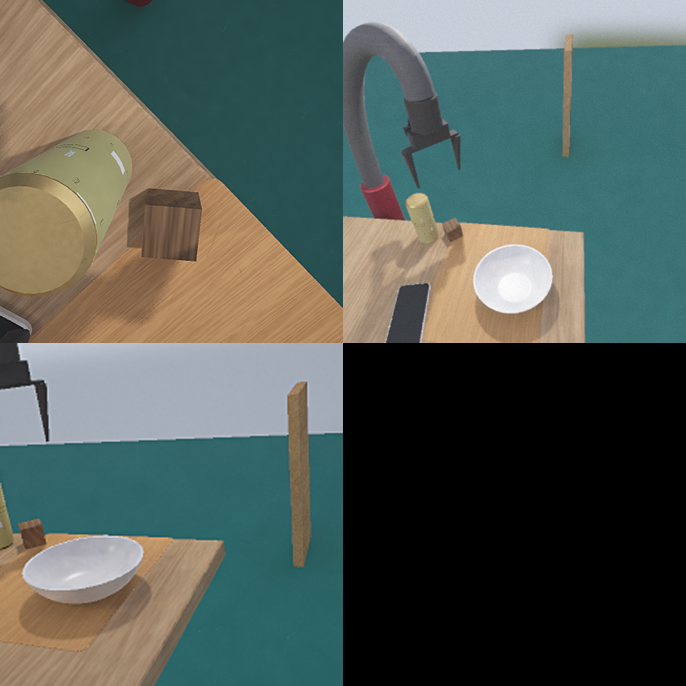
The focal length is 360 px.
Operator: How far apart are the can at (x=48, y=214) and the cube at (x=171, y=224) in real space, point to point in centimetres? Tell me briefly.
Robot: I get 11.5 centimetres.
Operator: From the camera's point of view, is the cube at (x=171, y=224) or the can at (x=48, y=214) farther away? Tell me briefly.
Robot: The cube lies farther out.
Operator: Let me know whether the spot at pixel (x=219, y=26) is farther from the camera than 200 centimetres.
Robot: No
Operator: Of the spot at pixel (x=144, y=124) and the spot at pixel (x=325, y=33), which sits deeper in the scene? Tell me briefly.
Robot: The spot at pixel (x=325, y=33) is farther.
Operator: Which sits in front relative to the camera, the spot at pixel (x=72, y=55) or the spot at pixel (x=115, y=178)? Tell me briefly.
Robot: The spot at pixel (x=115, y=178).
